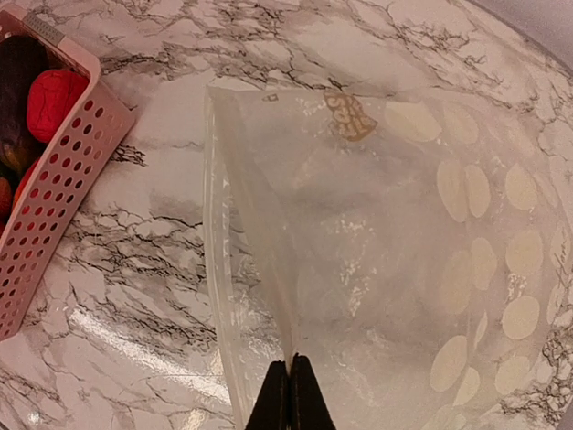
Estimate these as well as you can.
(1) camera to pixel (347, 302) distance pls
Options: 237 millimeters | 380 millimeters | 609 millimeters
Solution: 237 millimeters
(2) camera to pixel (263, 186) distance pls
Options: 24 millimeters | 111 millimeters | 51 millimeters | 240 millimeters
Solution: 240 millimeters
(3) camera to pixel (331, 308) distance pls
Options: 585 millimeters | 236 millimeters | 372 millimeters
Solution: 236 millimeters
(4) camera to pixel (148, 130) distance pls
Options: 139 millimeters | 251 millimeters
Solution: 251 millimeters
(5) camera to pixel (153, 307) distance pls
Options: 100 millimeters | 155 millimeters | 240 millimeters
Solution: 240 millimeters
